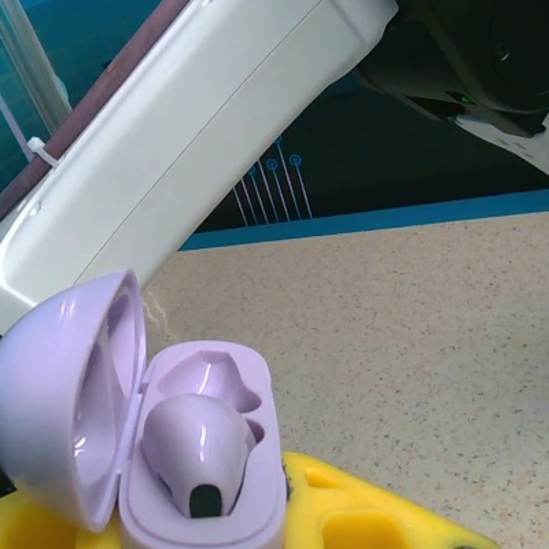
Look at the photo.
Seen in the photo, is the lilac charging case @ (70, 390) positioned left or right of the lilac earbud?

left

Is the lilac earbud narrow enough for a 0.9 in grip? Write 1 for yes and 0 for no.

1

